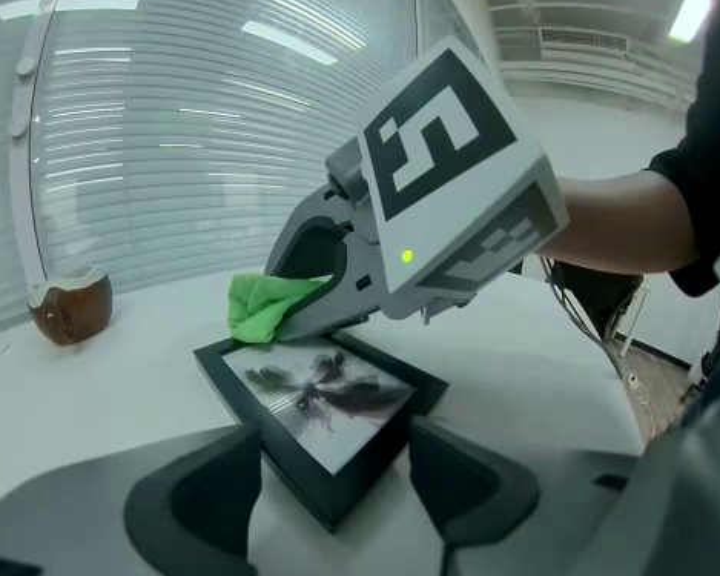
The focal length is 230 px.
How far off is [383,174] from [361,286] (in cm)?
6.4

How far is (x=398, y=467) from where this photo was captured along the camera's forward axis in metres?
0.098

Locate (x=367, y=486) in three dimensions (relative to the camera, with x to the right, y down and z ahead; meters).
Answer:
(0.006, 0.085, 0.080)

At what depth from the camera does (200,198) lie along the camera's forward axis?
0.360 meters

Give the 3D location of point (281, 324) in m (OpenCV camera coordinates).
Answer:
(-0.057, 0.027, 0.161)

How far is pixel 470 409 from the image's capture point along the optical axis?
0.140 meters

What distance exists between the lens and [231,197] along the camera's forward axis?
1.331 ft

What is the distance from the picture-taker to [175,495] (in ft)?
0.069

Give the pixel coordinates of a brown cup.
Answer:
[71,311]

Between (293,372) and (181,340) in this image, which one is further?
(181,340)

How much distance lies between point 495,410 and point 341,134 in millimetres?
676

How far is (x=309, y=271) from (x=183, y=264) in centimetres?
34.0

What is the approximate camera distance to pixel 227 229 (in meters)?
0.419

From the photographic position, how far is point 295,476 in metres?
0.078

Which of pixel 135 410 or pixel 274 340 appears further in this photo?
pixel 274 340

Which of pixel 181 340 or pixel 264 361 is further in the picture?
pixel 181 340

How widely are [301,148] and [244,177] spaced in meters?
0.164

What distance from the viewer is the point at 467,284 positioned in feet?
0.379
